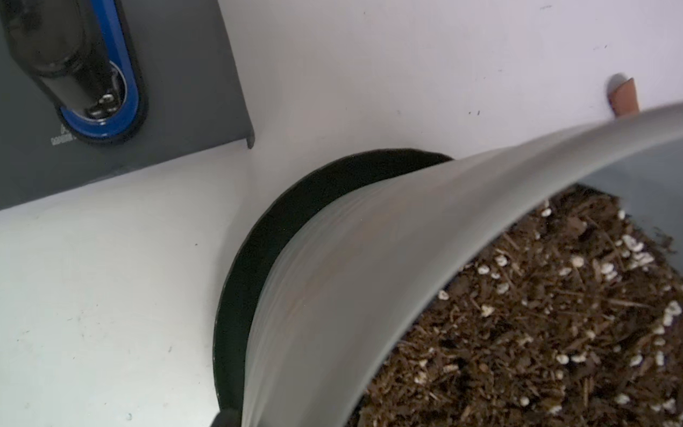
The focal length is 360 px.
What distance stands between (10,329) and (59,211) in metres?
0.072

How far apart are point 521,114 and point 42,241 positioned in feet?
1.046

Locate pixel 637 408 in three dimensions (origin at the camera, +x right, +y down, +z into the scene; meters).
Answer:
(0.113, 0.072, 0.163)

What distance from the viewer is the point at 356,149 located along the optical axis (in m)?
0.242

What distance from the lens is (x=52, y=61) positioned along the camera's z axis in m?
0.109

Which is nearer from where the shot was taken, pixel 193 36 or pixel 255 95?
pixel 193 36

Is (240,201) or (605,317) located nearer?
(605,317)

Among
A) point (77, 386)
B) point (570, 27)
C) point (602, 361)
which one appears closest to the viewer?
point (602, 361)

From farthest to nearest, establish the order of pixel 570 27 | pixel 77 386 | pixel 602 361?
1. pixel 570 27
2. pixel 77 386
3. pixel 602 361

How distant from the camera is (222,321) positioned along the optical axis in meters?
0.209

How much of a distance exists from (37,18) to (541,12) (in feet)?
0.979

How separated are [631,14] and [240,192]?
0.299m

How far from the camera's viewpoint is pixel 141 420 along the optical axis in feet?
0.664

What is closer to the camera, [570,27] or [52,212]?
[52,212]

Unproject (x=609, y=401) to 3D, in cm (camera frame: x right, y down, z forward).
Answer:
(10.5, 7.1, 16.5)

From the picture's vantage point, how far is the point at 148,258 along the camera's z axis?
204mm

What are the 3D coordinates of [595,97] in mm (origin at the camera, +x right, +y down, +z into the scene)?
(172, -75, 290)

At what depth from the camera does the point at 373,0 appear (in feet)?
0.805

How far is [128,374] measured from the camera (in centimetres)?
20.0

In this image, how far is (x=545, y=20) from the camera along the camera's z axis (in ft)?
0.917

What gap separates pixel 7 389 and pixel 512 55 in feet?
1.241

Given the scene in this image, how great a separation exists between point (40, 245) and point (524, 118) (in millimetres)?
322

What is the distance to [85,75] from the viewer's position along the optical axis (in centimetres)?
12.0
